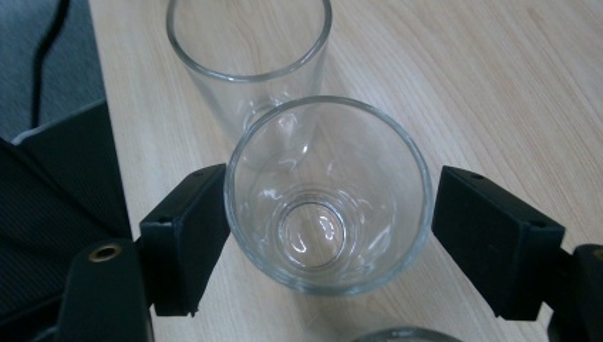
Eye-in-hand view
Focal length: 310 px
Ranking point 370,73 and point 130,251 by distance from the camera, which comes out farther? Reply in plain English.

I'd go with point 370,73.

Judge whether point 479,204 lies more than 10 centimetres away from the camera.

no

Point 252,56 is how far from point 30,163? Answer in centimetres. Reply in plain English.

19.6 centimetres

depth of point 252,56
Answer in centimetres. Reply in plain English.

Looks like 24.0 centimetres.

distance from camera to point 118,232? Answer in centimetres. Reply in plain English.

Depth: 23.4 centimetres.

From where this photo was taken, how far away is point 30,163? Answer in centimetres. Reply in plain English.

I'd estimate 24.5 centimetres.

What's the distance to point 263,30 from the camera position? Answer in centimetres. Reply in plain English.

About 25.0 centimetres from the camera.

